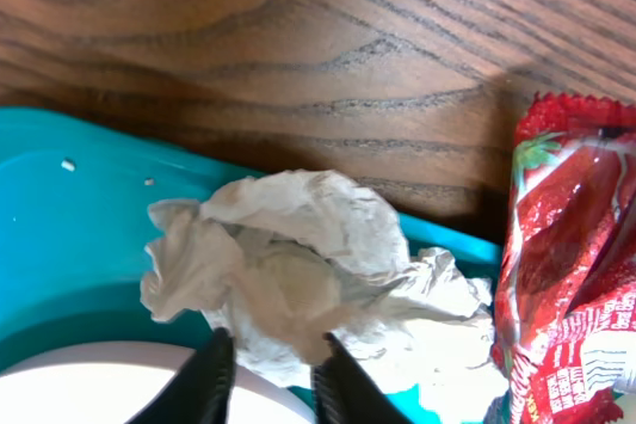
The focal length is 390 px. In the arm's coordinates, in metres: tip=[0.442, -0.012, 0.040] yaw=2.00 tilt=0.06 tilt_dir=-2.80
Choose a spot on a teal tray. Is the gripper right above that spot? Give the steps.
Teal tray: pixel (23, 233)
Where the gripper would land: (271, 259)
Offset right in the picture: about -0.084 m
Offset up in the picture: about 0.010 m
Picture right, in the arm's axes = (cos(yaw), sin(yaw)) = (cos(2.00), sin(2.00)) = (-0.416, 0.909)
Picture up, in the arm's axes = (-sin(yaw), cos(yaw)) = (-0.909, -0.416)
Move = offset right * picture right + offset up * picture up = -0.084 * (-0.416, 0.909) + 0.010 * (-0.909, -0.416) = (0.026, -0.081) m
Target = tip + move = (0.442, -0.012) + (0.026, -0.081) = (0.468, -0.093) m
Length of the move = sqrt(0.026^2 + (-0.081)^2) = 0.085 m
Lined up (within 0.02 m)? 0.085 >= 0.02, so no
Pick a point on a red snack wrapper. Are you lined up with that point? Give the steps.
Red snack wrapper: pixel (574, 350)
Where the gripper would land: (271, 259)
Offset right in the picture: about 0.100 m
Offset up in the picture: about -0.023 m
Picture right, in the arm's axes = (cos(yaw), sin(yaw)) = (cos(2.00), sin(2.00)) = (-0.416, 0.909)
Picture up, in the arm's axes = (-sin(yaw), cos(yaw)) = (-0.909, -0.416)
Move = offset right * picture right + offset up * picture up = 0.100 * (-0.416, 0.909) + (-0.023) * (-0.909, -0.416) = (-0.021, 0.100) m
Target = tip + move = (0.442, -0.012) + (-0.021, 0.100) = (0.421, 0.088) m
Length of the move = sqrt((-0.021)^2 + 0.100^2) = 0.102 m
Lined up (within 0.02 m)? 0.102 >= 0.02, so no
